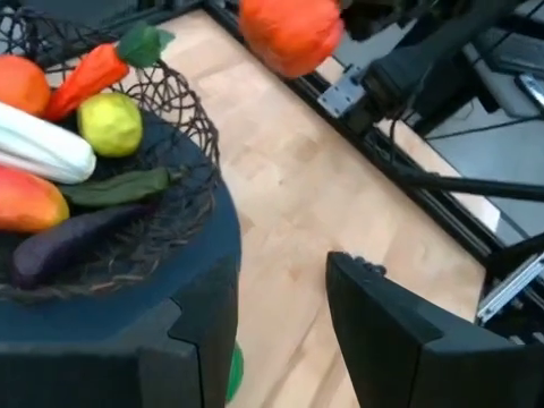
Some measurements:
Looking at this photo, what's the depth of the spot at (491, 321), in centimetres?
76.2 cm

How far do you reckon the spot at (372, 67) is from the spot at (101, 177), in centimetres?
45.6 cm

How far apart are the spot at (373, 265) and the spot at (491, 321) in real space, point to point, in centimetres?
41.0 cm

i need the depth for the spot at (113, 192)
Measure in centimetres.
39.4 cm

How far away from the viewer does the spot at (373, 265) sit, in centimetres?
52.4 cm

